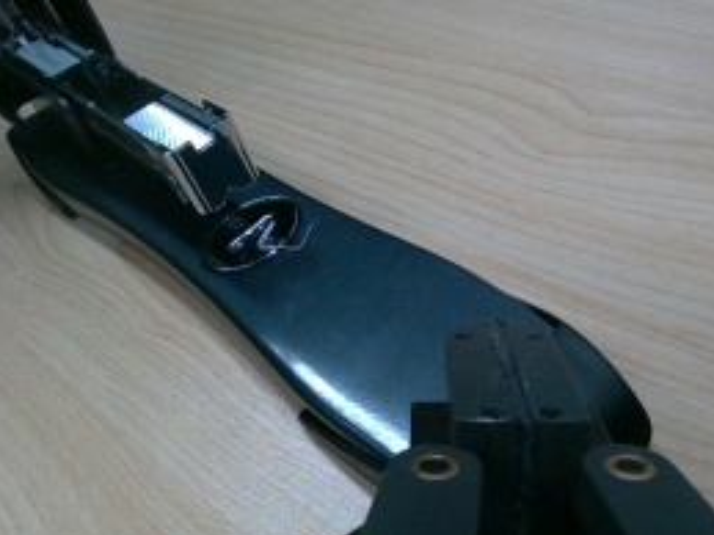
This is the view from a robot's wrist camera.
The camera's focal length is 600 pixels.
* **the round metal anvil span (mm):** 28
* **measured depth of the metal staple magazine (mm):** 154
* **the round metal anvil depth value (mm):** 165
